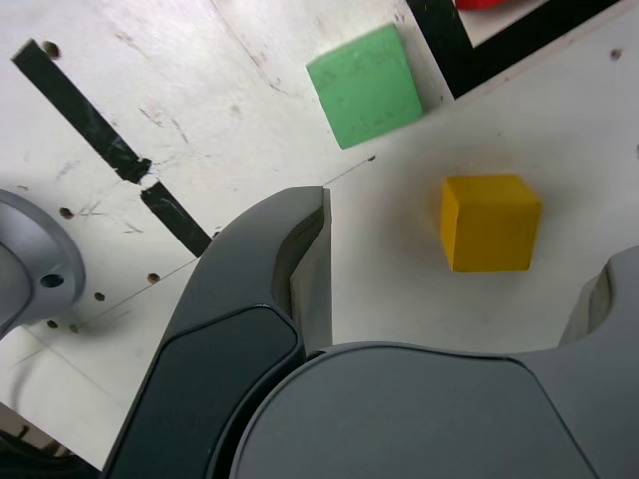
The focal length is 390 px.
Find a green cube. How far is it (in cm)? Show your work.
Position in the image: (362, 80)
Endpoints: (349, 43), (387, 132)
Apparent size = √((387 - 349)² + (132 - 43)²) = 97 px
True size ≈ 4.1 cm
Depth = focal length · true size / apparent size = 390 · 4.1 / 97 = 16.5 cm
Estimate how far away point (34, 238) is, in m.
0.257
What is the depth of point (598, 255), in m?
0.240
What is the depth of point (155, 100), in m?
0.219
